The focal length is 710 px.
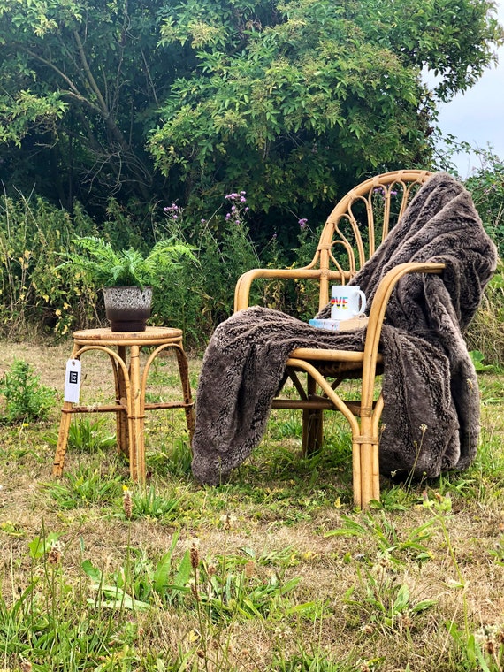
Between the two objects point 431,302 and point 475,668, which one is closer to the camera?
point 475,668

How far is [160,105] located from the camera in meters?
6.86

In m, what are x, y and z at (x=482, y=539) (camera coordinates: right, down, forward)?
(0.61, 0.54, 1.86)

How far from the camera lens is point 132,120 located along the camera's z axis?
7.14 metres

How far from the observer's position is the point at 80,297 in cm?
543

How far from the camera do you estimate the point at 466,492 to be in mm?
2229

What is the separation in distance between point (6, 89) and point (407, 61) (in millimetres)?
3711

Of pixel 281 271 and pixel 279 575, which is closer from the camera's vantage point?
pixel 279 575

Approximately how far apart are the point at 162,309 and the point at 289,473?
2.73 m

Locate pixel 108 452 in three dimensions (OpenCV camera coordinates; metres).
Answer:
(-0.55, 0.45, 2.70)

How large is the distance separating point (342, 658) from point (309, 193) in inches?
198

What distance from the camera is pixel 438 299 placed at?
2.25 m

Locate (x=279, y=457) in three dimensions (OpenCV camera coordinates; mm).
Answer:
(104, 455, 2641)

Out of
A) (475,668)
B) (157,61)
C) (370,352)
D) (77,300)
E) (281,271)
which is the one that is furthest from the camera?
(157,61)

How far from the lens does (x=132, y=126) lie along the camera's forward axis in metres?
7.15

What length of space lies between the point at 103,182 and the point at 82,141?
46 cm

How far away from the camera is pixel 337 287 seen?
8.18 ft

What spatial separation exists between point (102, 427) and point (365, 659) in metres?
1.90

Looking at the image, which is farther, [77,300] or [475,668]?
[77,300]

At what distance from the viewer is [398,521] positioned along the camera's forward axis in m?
1.98

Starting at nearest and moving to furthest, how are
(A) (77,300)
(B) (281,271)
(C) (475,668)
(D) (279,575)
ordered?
1. (C) (475,668)
2. (D) (279,575)
3. (B) (281,271)
4. (A) (77,300)

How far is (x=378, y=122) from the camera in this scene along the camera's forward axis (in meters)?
5.80

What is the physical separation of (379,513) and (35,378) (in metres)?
1.82
